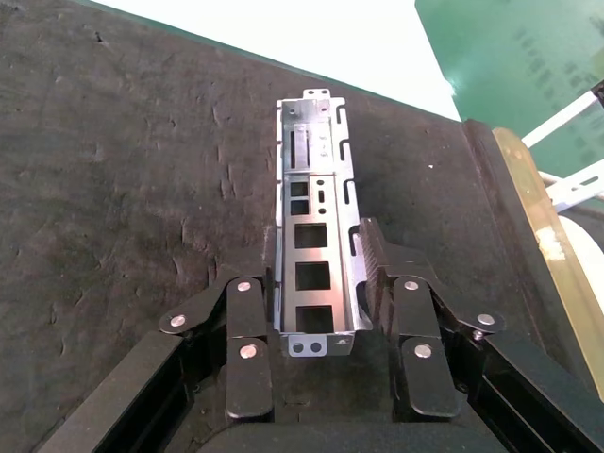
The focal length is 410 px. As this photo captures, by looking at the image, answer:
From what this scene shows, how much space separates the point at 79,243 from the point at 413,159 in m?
0.207

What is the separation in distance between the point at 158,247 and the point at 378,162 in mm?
149

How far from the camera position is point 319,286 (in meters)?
0.160

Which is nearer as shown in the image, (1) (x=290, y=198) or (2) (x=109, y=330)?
(2) (x=109, y=330)

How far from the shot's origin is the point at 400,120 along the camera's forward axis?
29.1 cm

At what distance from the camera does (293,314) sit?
5.82 inches

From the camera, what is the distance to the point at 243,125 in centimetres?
21.9

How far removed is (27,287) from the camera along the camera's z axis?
0.438 feet

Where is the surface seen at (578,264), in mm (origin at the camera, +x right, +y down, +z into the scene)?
(195, 27, 290)

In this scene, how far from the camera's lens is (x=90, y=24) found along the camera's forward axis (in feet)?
0.667

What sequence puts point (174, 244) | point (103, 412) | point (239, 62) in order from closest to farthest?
point (103, 412) → point (174, 244) → point (239, 62)

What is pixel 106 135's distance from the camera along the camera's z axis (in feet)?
0.578

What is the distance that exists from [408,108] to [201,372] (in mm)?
254

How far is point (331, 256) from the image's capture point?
0.532ft

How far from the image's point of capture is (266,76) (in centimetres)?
25.0

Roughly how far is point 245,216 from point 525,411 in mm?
134

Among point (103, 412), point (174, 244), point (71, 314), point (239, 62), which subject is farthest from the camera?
point (239, 62)

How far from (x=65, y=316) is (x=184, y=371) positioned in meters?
0.062

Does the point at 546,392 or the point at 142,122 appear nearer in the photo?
the point at 546,392

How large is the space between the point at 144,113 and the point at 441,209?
0.598 feet

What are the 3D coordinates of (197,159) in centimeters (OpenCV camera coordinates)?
(-4.9, -3.2, 19.4)

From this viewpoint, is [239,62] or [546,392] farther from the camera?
[239,62]

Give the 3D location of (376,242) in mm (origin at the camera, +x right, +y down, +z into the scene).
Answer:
(26, 5, 143)
